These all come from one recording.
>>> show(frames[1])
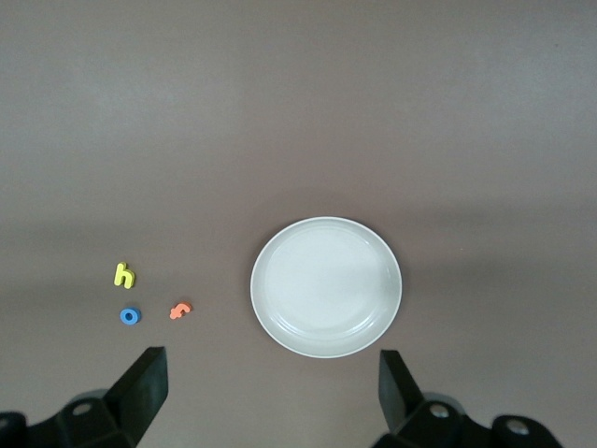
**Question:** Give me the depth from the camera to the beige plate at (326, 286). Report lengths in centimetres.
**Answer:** 49.5

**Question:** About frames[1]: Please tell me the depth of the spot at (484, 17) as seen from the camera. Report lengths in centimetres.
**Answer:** 41.9

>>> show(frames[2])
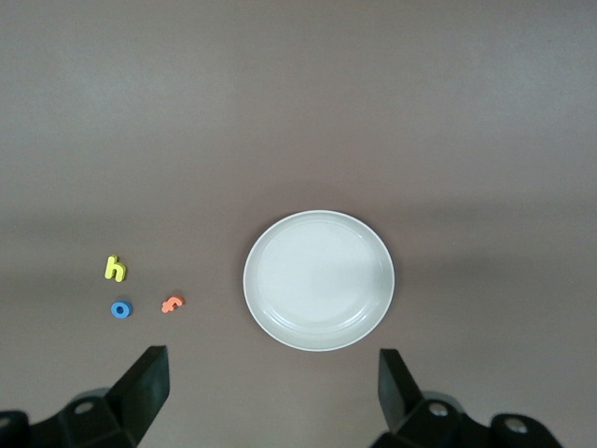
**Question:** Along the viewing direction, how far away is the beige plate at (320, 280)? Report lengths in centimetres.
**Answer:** 49.6

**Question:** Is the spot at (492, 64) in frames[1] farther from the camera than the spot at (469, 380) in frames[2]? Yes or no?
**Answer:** No.

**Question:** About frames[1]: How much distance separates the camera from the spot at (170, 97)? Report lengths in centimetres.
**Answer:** 44.8

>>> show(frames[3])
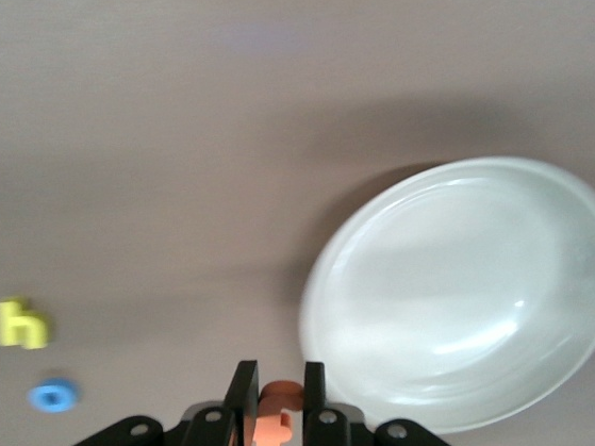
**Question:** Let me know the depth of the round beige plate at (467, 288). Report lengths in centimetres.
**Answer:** 26.9

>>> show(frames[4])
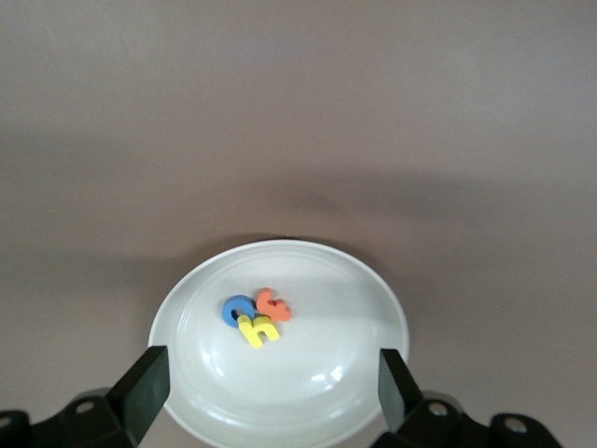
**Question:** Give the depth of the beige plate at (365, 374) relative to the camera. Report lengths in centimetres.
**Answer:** 30.8

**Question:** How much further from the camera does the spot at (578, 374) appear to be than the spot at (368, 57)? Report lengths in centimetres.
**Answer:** 10.3

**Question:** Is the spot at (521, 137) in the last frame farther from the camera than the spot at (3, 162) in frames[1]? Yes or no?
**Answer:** No.

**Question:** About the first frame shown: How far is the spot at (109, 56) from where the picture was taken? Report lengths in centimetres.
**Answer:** 43.9

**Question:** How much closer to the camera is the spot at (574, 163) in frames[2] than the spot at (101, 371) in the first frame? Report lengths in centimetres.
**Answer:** 7.9

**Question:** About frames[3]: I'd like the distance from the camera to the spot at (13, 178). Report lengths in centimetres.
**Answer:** 23.4

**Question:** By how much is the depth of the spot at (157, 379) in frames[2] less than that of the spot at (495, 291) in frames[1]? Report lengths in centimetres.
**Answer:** 35.5

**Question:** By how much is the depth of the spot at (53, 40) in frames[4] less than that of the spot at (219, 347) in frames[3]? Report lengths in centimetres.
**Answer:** 6.4

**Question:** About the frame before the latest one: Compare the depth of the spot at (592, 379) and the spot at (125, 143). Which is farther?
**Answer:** spot at (592, 379)

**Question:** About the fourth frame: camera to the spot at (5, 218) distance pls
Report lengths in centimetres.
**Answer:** 24.8

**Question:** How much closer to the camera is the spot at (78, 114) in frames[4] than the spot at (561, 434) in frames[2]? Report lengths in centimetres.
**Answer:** 32.4

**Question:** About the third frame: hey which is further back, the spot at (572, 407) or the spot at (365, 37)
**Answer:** spot at (572, 407)

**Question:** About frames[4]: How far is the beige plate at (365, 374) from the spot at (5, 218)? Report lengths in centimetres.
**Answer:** 29.8

